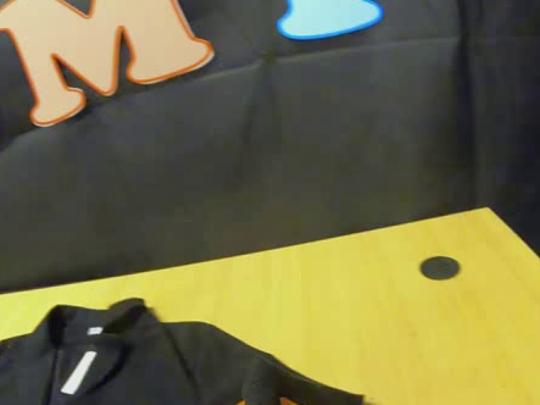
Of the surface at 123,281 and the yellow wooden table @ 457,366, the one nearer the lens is the yellow wooden table @ 457,366.
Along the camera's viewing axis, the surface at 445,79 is fifty-nine centimetres out.
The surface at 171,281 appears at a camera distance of sixty-seven centimetres.
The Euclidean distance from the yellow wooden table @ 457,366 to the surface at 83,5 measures eighty-one centimetres.
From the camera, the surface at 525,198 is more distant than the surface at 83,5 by nine centimetres.
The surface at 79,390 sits forty-one centimetres from the camera.
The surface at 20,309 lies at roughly sixty-nine centimetres from the camera.
